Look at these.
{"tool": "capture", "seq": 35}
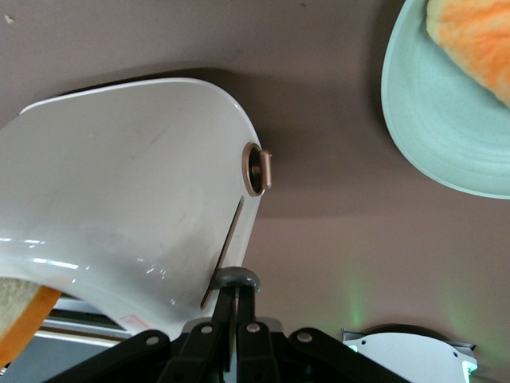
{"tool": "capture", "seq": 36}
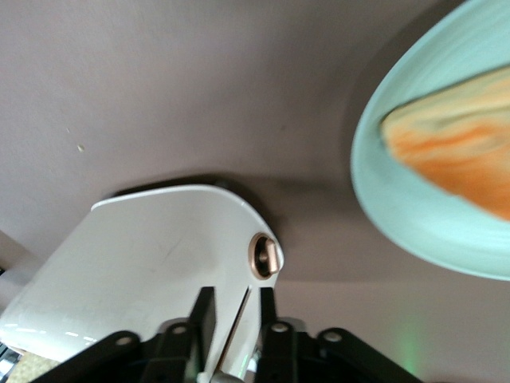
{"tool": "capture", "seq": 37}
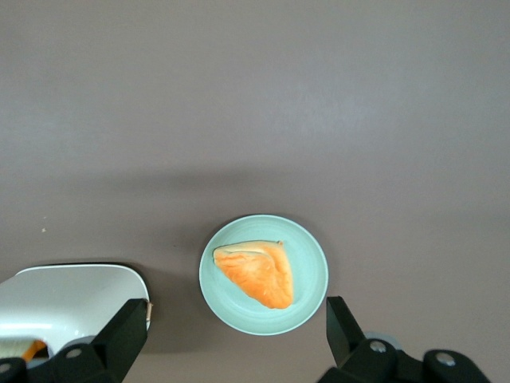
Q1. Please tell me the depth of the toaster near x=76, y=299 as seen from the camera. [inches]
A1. About 15 in.

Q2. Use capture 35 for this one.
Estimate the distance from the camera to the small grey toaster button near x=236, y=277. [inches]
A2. About 6 in.

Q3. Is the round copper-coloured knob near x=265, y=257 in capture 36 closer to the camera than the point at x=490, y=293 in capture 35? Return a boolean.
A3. True

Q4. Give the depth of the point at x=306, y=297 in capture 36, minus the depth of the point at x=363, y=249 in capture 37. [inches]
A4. -4 in.

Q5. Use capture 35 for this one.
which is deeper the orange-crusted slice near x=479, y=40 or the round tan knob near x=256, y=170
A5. The round tan knob.

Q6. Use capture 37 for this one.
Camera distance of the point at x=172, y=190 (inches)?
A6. About 19 in.

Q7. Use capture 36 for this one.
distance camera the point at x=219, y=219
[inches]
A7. About 10 in.

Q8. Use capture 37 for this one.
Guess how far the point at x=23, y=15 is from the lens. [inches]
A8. About 18 in.

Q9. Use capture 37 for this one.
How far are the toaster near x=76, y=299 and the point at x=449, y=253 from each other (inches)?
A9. About 22 in.

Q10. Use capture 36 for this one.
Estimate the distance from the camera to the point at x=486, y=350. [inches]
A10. About 13 in.

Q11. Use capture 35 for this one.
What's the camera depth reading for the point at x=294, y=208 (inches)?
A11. About 12 in.

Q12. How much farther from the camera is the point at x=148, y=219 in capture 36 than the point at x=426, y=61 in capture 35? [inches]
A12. 3 in.

